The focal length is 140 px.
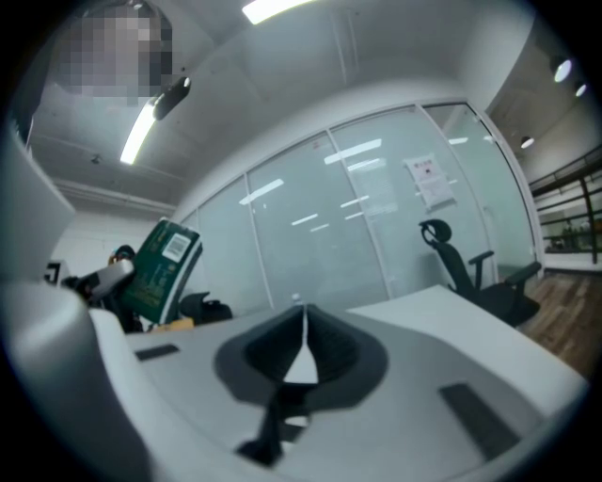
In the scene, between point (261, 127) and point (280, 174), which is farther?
point (261, 127)

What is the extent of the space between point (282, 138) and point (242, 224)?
44.41 inches

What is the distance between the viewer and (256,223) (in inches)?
58.45

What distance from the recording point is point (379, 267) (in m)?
1.035

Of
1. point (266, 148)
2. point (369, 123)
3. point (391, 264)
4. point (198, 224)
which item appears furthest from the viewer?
point (198, 224)

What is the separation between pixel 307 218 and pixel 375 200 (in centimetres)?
61.7

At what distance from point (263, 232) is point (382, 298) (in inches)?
49.41

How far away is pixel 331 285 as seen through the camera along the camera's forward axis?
1156 millimetres

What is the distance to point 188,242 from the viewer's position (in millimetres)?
209

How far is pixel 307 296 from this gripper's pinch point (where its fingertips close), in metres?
1.214

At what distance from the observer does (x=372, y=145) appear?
1.111 metres

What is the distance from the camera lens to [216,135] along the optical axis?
1919 millimetres

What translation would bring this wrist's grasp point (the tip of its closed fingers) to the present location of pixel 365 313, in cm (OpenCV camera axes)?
(35.5, 37.8, 61.7)

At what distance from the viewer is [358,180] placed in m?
1.143

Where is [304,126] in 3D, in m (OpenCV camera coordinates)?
(-0.007, -1.287, 1.392)

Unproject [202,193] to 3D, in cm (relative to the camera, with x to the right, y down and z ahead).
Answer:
(-166.8, -72.7, 196.7)

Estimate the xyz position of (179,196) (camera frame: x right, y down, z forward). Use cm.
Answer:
(-262.9, -87.3, 232.9)

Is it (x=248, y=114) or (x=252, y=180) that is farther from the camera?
(x=248, y=114)

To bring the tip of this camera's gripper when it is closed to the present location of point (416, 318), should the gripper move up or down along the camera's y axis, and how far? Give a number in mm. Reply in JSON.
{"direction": "down", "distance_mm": 295}

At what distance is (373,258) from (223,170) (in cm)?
222.7

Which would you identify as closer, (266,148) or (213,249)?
(266,148)

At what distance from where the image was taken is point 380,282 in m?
1.021

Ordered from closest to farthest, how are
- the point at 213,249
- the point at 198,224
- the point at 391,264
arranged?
the point at 391,264, the point at 213,249, the point at 198,224

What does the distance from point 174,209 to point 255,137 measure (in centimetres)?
230.2

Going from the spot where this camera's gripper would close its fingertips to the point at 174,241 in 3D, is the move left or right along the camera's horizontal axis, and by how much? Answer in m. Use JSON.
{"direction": "left", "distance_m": 0.218}

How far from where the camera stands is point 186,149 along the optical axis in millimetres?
1932

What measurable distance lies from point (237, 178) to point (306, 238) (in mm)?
1242
